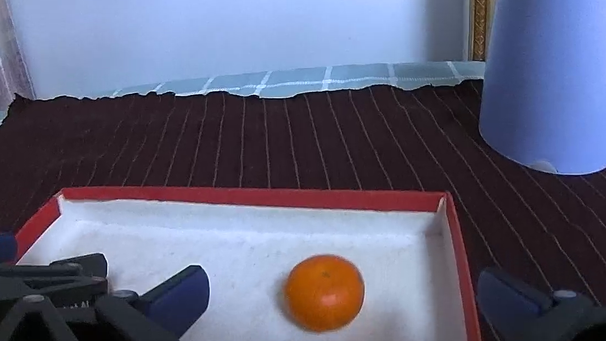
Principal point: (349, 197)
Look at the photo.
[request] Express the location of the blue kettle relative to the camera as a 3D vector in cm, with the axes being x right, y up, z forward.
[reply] (17.9, 6.9, 29.1)
